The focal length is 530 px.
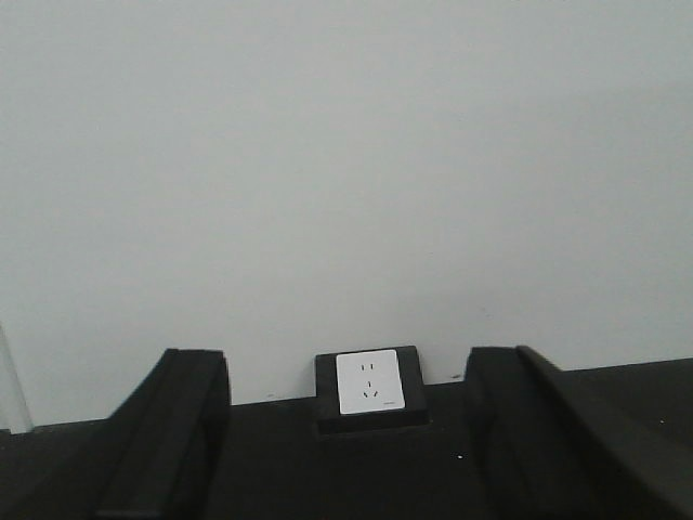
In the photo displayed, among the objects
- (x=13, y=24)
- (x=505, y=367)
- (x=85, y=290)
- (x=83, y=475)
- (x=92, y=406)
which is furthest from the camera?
(x=92, y=406)

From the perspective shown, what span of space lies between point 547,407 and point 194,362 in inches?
2.67

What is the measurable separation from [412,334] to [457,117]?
0.305m

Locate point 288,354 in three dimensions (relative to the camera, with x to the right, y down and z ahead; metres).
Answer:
(-0.083, 0.161, 0.768)

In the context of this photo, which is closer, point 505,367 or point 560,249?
point 505,367

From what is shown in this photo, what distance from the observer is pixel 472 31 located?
2.123 feet

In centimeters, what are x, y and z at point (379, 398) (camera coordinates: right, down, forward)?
(4.4, 20.5, 70.7)

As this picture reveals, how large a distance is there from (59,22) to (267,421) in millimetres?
566

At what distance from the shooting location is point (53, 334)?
745mm

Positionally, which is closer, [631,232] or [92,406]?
[631,232]

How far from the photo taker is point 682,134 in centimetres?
69.3

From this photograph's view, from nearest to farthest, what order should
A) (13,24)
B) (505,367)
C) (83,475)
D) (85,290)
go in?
(83,475) < (505,367) < (13,24) < (85,290)

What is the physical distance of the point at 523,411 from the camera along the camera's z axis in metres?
0.094

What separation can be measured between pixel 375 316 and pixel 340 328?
0.052 m

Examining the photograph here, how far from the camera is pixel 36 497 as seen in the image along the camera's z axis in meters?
0.072

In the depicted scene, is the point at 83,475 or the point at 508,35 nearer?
the point at 83,475

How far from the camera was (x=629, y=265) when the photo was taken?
2.441 feet

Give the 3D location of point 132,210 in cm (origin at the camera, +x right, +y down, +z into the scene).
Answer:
(-27.7, -4.2, 69.7)

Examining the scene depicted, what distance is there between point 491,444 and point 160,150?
2.138 feet

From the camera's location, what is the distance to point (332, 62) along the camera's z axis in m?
0.652

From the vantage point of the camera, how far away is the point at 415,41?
648mm

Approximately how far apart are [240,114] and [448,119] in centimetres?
26.0

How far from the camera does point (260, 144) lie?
0.678m
